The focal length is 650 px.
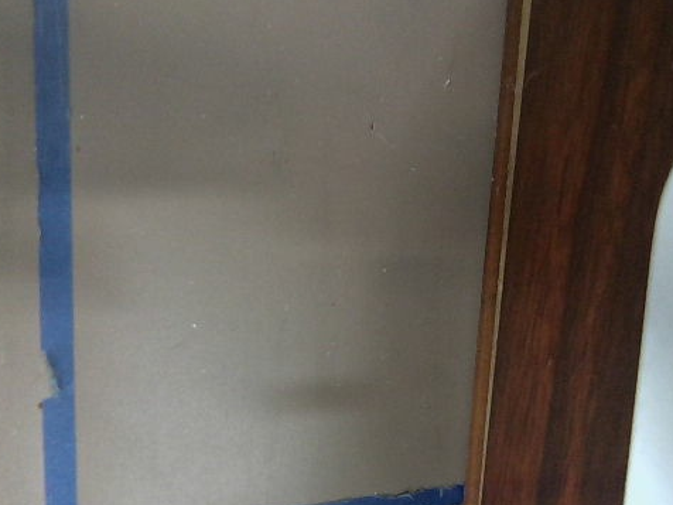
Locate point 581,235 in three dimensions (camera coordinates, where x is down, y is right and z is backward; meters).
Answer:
(-0.006, 0.082, -0.216)

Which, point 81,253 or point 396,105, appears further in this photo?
point 396,105

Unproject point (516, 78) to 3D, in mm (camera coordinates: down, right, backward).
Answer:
(-68, 70, -255)

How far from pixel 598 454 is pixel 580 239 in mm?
71

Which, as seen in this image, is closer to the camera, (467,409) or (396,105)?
(396,105)

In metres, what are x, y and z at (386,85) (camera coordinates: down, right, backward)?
(-0.063, 0.019, -0.250)

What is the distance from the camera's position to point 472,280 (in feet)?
0.890

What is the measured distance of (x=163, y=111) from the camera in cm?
22.5

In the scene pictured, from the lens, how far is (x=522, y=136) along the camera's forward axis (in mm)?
250

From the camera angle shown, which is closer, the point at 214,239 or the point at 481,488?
the point at 214,239

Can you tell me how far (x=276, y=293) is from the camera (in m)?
0.244

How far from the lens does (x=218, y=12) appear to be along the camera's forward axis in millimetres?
228

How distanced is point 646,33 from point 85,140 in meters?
0.178

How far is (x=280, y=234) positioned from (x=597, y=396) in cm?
12.3

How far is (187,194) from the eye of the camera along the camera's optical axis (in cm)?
23.0

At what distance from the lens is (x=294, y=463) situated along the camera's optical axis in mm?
253

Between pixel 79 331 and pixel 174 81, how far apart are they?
0.295 feet

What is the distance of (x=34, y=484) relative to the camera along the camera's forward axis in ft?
0.732

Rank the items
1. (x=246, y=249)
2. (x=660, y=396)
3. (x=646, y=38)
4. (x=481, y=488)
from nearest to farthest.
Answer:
(x=660, y=396), (x=646, y=38), (x=246, y=249), (x=481, y=488)

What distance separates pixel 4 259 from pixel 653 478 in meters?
0.196

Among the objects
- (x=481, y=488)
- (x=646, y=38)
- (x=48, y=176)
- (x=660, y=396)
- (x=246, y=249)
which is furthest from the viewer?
(x=481, y=488)

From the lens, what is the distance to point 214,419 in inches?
9.49

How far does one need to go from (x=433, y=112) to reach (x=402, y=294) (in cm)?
7.3
